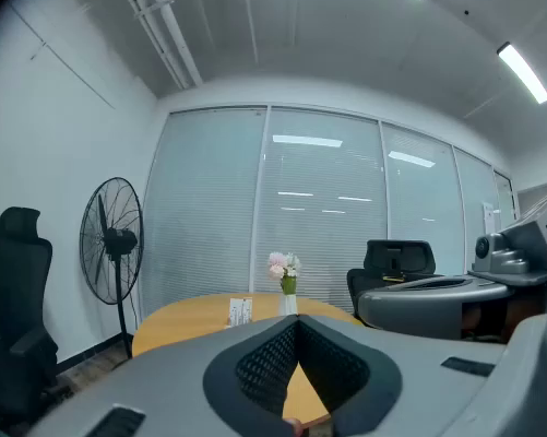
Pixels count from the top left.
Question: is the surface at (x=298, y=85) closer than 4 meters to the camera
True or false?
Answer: true

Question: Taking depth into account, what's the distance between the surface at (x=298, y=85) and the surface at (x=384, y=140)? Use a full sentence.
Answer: A string stretched from the surface at (x=298, y=85) to the surface at (x=384, y=140) would measure 1.05 meters.

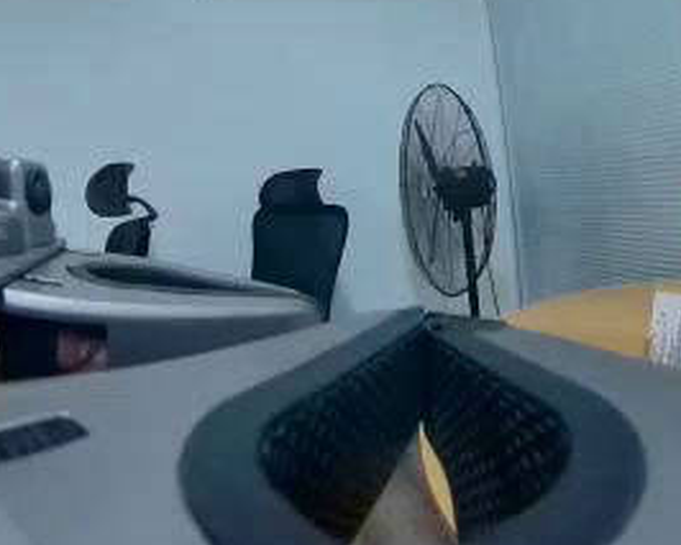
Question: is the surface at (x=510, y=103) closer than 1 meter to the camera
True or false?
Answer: false

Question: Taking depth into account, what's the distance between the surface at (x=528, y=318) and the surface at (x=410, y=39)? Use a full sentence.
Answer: A string stretched from the surface at (x=528, y=318) to the surface at (x=410, y=39) would measure 1.54 meters.

